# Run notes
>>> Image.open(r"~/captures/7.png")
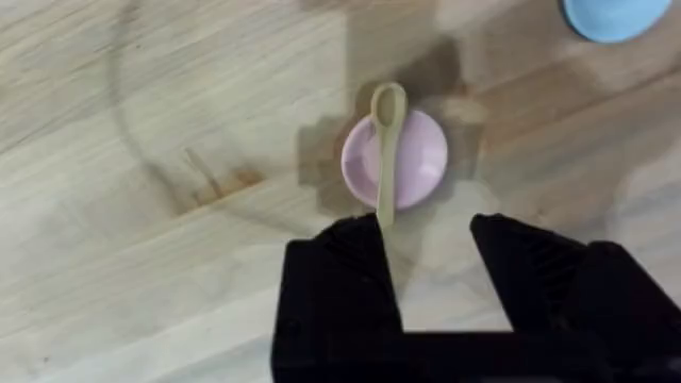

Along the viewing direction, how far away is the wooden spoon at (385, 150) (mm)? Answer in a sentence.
The distance between the camera and the wooden spoon at (385, 150) comes out to 277 mm.
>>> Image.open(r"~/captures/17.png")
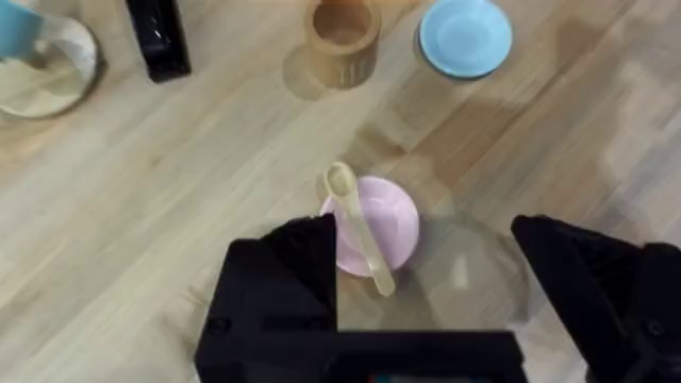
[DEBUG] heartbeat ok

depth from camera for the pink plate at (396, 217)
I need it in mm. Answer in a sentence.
In camera coordinates, the pink plate at (396, 217) has a depth of 311 mm.
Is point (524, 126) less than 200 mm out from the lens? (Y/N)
N.
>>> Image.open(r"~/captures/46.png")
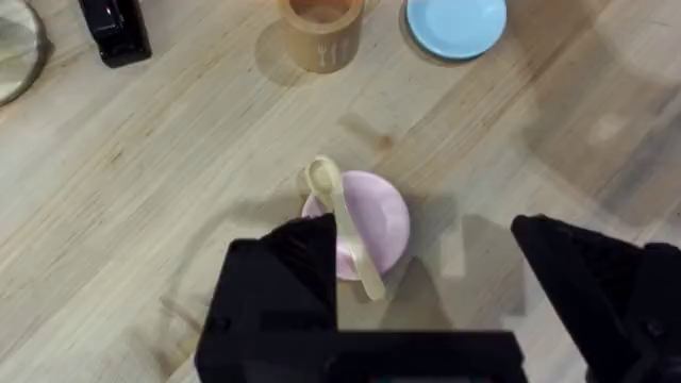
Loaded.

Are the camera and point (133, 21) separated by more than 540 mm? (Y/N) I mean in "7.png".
N.
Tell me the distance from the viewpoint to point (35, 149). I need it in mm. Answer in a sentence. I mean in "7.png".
The depth of point (35, 149) is 269 mm.
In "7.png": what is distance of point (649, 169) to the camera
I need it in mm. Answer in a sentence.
The photo places point (649, 169) at a depth of 324 mm.
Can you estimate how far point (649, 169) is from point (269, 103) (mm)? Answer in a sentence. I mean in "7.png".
The estimated distance from point (649, 169) to point (269, 103) is 316 mm.
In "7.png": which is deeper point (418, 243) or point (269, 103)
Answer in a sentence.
When point (418, 243) and point (269, 103) are compared by camera distance, the farther is point (418, 243).
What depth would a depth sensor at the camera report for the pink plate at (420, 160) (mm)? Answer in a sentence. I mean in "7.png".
The distance between the camera and the pink plate at (420, 160) comes out to 295 mm.
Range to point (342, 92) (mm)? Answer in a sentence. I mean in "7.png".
The scene depth at point (342, 92) is 274 mm.
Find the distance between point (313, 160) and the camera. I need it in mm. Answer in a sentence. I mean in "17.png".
Point (313, 160) has a depth from the camera of 329 mm.
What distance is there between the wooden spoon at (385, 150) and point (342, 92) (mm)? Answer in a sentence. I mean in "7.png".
Measured point to point, the wooden spoon at (385, 150) and point (342, 92) are 52 mm apart.
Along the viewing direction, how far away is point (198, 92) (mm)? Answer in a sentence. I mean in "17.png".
The z-distance from the camera to point (198, 92) is 344 mm.
